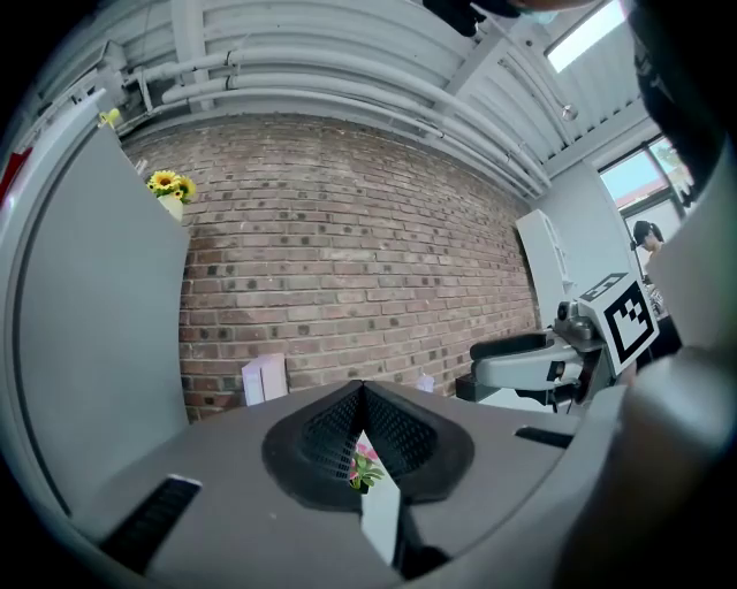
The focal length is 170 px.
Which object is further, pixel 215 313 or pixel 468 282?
pixel 468 282

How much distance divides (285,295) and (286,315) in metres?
0.075

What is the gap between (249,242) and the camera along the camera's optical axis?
1.892ft

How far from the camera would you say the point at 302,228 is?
0.661 metres

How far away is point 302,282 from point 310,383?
369mm

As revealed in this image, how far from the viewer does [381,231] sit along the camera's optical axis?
789mm

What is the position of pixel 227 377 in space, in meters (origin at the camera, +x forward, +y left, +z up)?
(0.464, 0.478, -0.284)

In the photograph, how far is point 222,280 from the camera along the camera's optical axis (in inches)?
20.48

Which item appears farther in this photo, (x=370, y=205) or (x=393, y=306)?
(x=370, y=205)

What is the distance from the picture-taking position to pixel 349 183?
0.788m

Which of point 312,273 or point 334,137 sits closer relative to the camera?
point 312,273

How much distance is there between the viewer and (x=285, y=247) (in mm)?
622

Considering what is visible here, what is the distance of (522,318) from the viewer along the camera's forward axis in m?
1.129

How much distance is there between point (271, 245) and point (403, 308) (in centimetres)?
60.1

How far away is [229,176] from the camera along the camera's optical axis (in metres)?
0.582

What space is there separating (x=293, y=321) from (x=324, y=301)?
0.133 meters

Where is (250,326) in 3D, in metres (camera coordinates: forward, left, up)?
(0.530, 0.405, -0.108)

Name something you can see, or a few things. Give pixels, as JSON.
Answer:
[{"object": "flowers", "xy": [363, 465]}]
